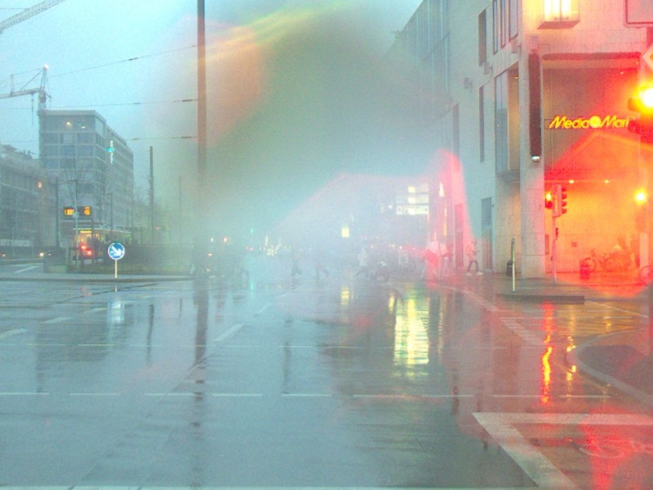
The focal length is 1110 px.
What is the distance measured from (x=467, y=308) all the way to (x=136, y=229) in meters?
23.0

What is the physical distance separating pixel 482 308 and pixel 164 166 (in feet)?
76.1

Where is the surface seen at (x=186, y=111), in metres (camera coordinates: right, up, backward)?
(-5.39, 4.88, -42.52)

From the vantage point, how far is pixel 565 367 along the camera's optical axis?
543 inches

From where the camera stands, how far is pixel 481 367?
195 ft

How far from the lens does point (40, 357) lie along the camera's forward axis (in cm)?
4140

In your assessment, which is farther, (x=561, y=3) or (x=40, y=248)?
(x=40, y=248)

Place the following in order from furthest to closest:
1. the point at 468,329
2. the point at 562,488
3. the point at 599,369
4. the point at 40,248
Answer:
1. the point at 468,329
2. the point at 40,248
3. the point at 599,369
4. the point at 562,488

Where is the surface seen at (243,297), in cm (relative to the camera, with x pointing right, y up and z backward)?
(-350, -211, -4692)

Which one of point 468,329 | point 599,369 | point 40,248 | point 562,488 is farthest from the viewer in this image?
point 468,329

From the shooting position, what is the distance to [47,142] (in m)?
41.6

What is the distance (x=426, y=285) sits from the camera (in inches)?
2356

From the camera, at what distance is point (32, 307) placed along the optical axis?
1633 inches

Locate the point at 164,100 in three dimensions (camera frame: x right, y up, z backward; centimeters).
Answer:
(-617, 527, -4233)

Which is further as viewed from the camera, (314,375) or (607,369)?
(314,375)

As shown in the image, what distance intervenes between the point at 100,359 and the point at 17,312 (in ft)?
11.4

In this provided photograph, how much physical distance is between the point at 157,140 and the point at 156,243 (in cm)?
379

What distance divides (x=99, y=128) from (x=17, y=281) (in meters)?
6.28

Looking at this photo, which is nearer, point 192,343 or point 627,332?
point 627,332

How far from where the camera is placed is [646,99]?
48183mm

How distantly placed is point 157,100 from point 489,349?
25.1m

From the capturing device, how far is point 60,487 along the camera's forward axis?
6.81m

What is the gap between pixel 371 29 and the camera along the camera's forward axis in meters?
59.0
